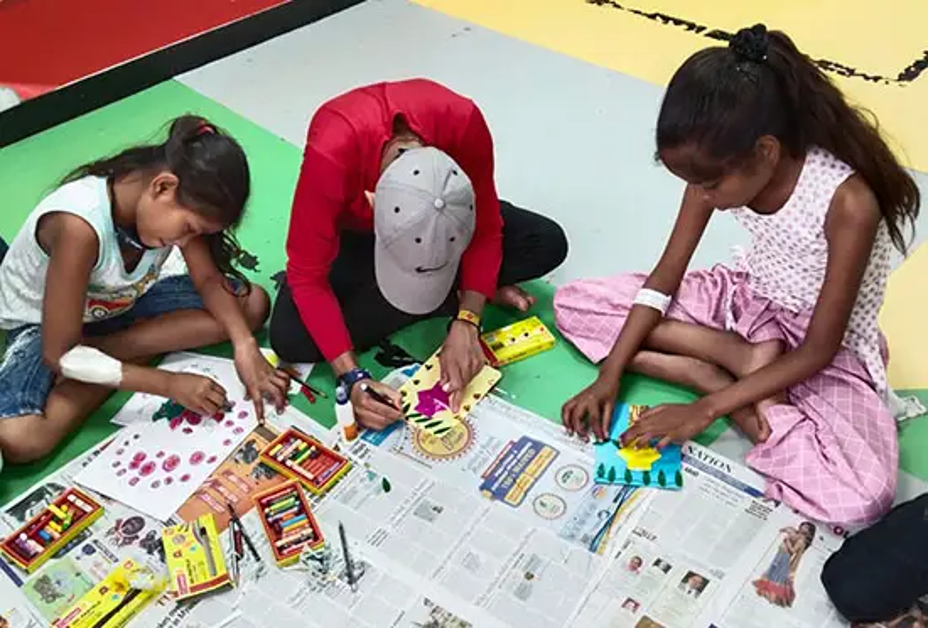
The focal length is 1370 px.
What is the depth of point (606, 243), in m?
2.493
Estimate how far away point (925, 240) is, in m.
2.416
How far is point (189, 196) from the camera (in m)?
1.937
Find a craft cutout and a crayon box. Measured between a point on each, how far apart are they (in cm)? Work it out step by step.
Craft cutout: pixel (437, 400), depth ≈ 212.5 cm
Crayon box: pixel (287, 522), depth ≈ 195.7 cm
Gap in the image plane ≈ 26.8 cm
Depth gap = 212.5 - 195.7 = 16.8 cm
Total distance = √(gap in the image plane² + depth gap²) = √(26.8² + 16.8²) = 31.6 cm
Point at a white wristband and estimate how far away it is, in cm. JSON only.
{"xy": [91, 367], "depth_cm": 203.9}
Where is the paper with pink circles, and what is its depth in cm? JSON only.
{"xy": [167, 449], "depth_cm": 207.7}
